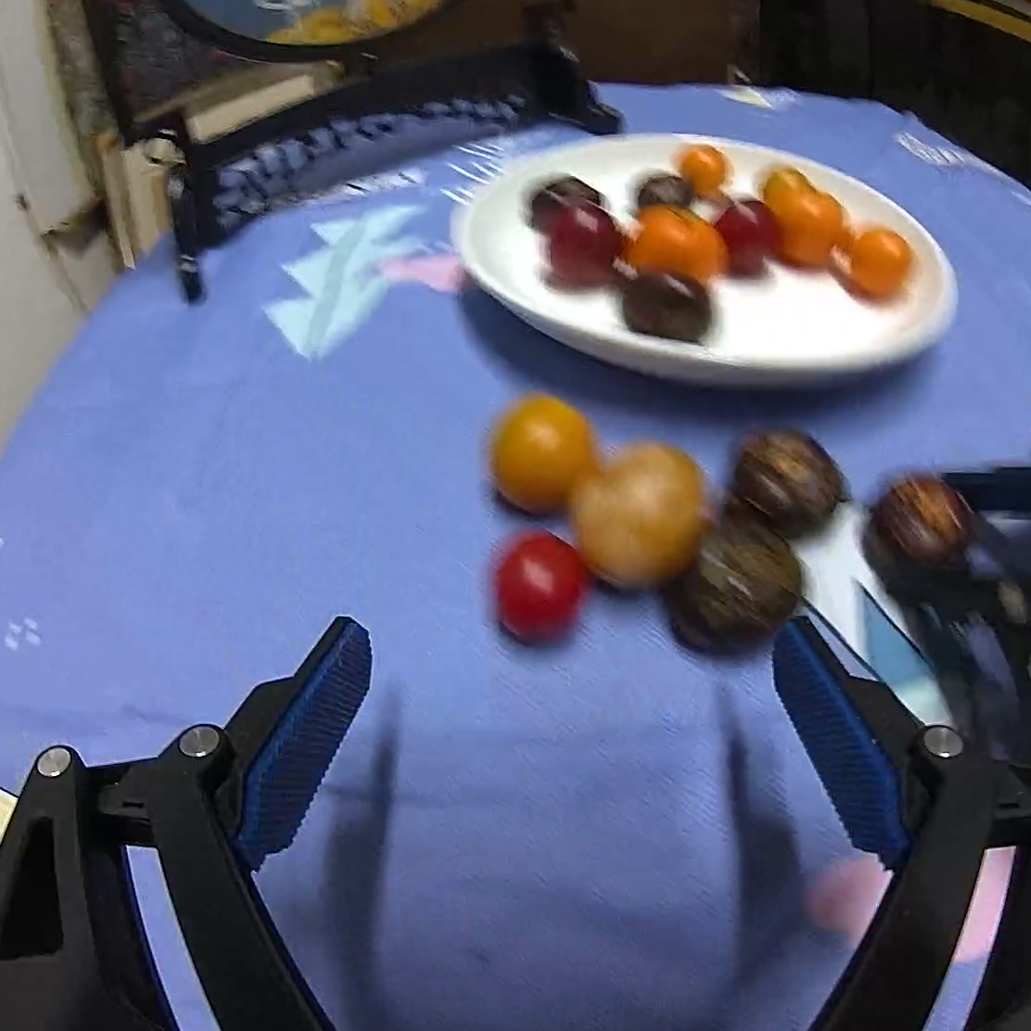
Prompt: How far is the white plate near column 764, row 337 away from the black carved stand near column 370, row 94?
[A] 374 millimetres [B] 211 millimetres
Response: [A]

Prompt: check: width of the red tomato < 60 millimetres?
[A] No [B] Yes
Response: [B]

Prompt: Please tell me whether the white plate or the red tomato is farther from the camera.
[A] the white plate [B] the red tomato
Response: [A]

